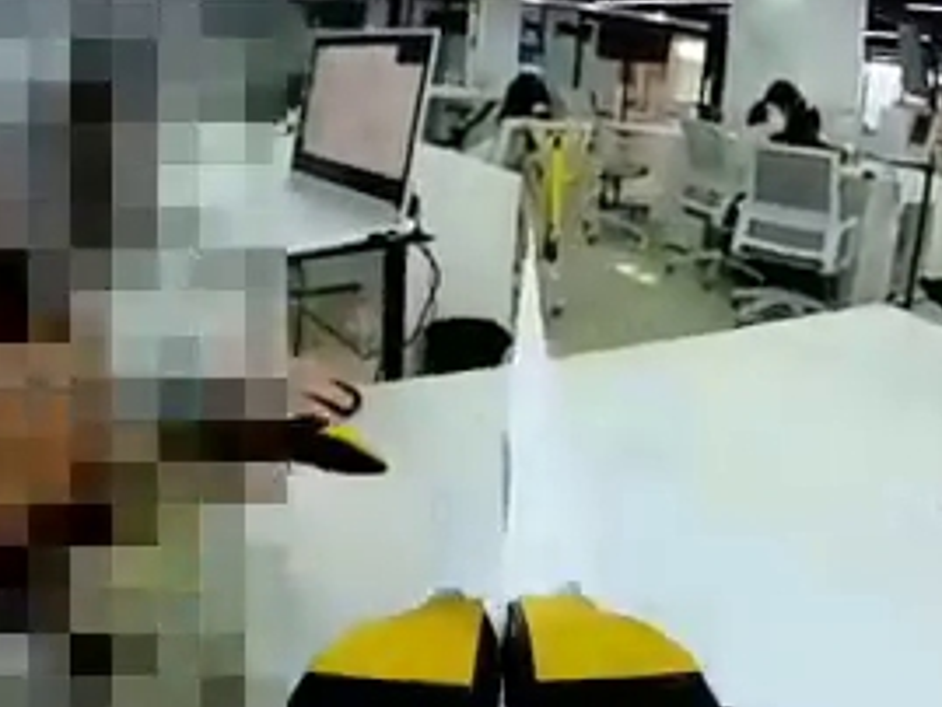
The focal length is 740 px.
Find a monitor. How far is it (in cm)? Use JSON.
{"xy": [369, 75], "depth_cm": 97.6}
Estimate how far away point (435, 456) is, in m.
0.663
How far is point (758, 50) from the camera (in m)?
5.300
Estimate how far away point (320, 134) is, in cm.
106.8
